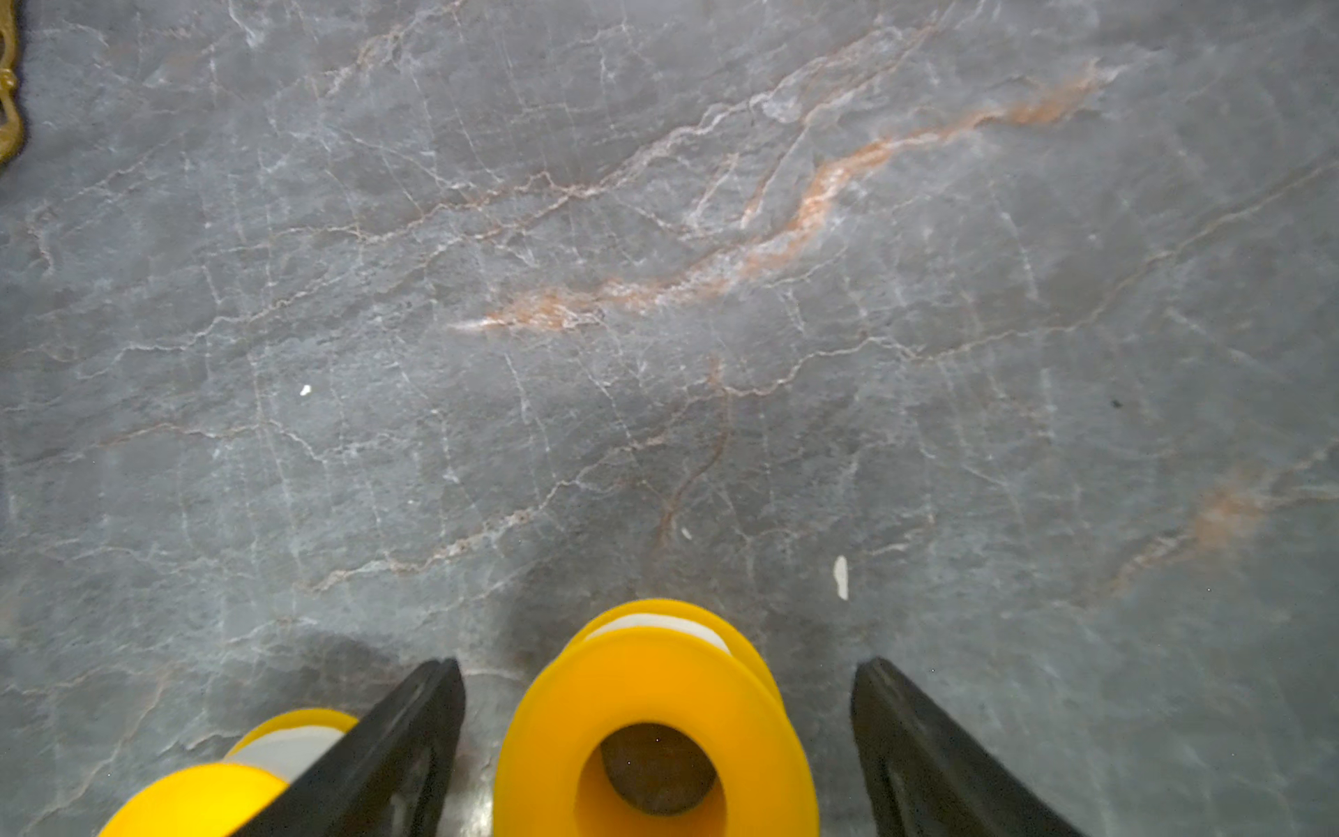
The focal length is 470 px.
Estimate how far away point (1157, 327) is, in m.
0.11
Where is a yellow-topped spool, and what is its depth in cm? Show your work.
Location: (657, 664)
Edges: (513, 718), (787, 718)
Apparent size = 787 - 513 = 274 px
Physical size ≈ 5.1 cm
Depth = focal length · physical size / apparent size = 470 · 5.1 / 274 = 8.7 cm
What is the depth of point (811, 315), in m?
0.12
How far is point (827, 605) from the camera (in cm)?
10.8
